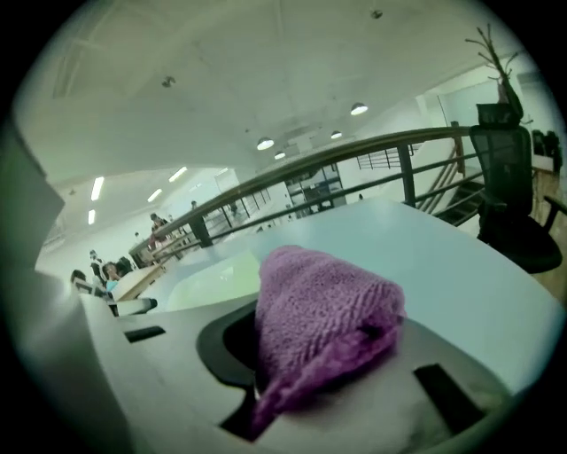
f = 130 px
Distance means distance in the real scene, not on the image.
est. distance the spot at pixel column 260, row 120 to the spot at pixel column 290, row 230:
4.7m
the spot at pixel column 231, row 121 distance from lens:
3.3m
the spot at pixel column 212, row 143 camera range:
3.3m
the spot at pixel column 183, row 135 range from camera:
2.3m
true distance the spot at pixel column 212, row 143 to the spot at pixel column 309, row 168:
4.0m
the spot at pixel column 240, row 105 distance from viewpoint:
2.8m
